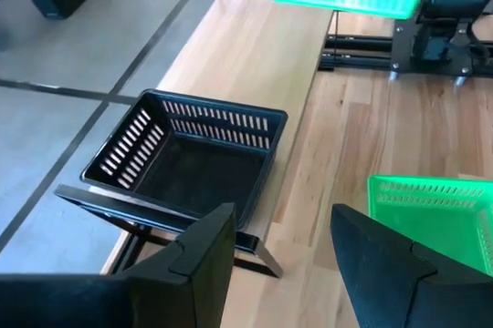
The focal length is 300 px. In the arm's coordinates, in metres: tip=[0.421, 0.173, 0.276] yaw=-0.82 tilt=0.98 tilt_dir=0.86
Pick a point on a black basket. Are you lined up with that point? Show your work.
Black basket: at (183, 158)
Going straight down, the gripper lands at: (314, 325)
Gap right in the image ≈ -0.115 m
Gap up in the image ≈ 0.140 m
Image right, in the arm's axes = (cos(yaw), sin(yaw)) = (cos(-0.82), sin(-0.82)) = (0.682, -0.731)
Image up, in the arm's axes = (-sin(yaw), cos(yaw)) = (0.731, 0.682)
Move = gap right × image right + gap up × image up = -0.115 × (0.682, -0.731) + 0.140 × (0.731, 0.682) = (0.024, 0.180) m
Target = tip + move = (0.421, 0.173) + (0.024, 0.180) = (0.445, 0.353) m
Distance to move = √(0.024² + 0.180²) = 0.182 m
Lined up (within 0.02 m)? 0.182 ≥ 0.02, so no
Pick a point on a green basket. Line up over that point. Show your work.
Green basket: at (452, 213)
Going straight down, the gripper lands at: (314, 325)
Gap right in the image ≈ 0.190 m
Gap up in the image ≈ 0.123 m
Image right, in the arm's axes = (cos(yaw), sin(yaw)) = (cos(-0.82), sin(-0.82)) = (0.682, -0.731)
Image up, in the arm's axes = (-sin(yaw), cos(yaw)) = (0.731, 0.682)
Move = gap right × image right + gap up × image up = 0.190 × (0.682, -0.731) + 0.123 × (0.731, 0.682) = (0.219, -0.055) m
Target = tip + move = (0.421, 0.173) + (0.219, -0.055) = (0.640, 0.118) m
Distance to move = √(0.219² + (-0.055)²) = 0.226 m
Lined up already (within 0.02 m)? 0.226 ≥ 0.02, so no
